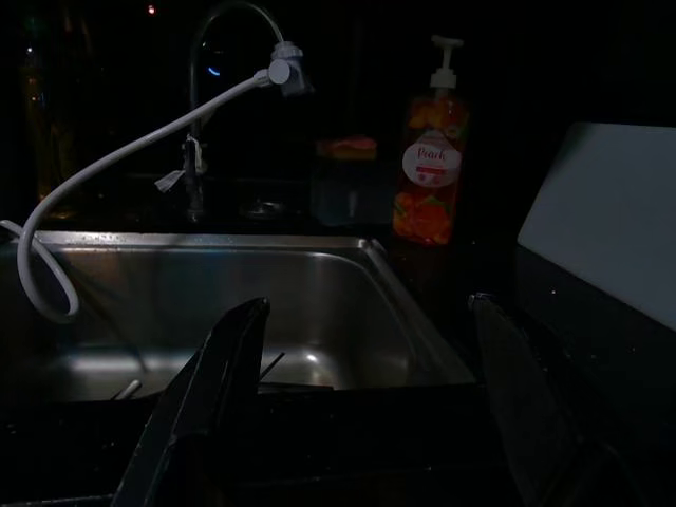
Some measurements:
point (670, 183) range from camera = 47cm.
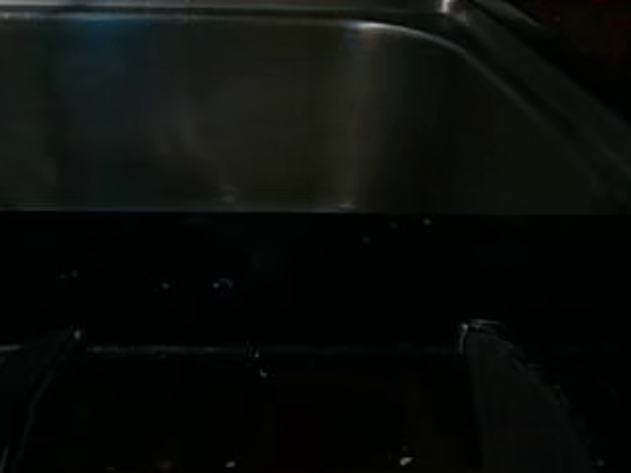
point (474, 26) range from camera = 60cm.
